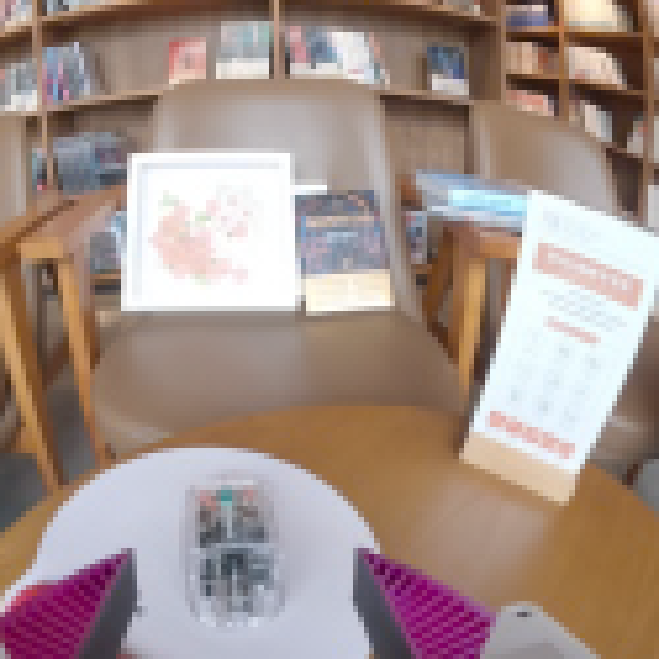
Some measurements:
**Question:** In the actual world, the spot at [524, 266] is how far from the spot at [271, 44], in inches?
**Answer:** Just about 61.0 inches.

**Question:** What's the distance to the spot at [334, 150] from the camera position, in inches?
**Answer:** Looks like 33.1 inches.

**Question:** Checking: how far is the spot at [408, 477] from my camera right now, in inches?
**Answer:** The depth is 13.7 inches.

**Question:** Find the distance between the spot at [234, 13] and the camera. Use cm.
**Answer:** It's roughly 155.9 centimeters from the lens.

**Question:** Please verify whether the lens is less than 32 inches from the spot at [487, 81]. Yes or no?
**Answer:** No.

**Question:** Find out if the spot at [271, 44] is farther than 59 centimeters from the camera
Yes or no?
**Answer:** Yes.

